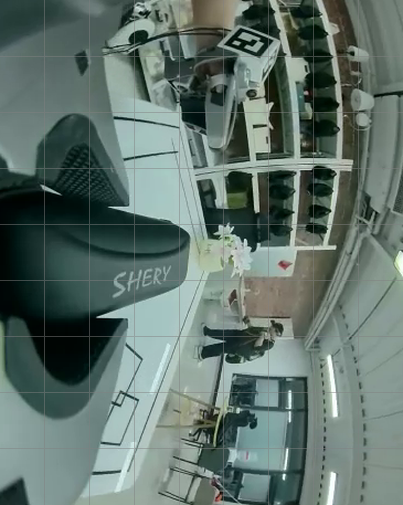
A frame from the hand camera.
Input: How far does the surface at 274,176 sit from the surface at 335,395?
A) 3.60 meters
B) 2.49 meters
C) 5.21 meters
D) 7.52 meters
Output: A
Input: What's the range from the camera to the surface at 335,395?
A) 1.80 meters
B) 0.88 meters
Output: A
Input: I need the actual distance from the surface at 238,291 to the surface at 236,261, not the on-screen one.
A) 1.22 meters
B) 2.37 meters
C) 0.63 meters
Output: B
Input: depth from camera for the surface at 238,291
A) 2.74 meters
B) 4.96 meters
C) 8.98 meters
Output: A
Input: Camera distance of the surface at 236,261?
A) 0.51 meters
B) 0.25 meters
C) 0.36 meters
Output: A
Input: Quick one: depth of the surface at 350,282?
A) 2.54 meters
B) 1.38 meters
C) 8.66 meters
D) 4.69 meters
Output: A
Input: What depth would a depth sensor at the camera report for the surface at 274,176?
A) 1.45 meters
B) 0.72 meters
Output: A
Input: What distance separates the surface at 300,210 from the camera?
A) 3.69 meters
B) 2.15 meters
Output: B
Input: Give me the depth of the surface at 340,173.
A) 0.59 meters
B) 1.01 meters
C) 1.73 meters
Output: C
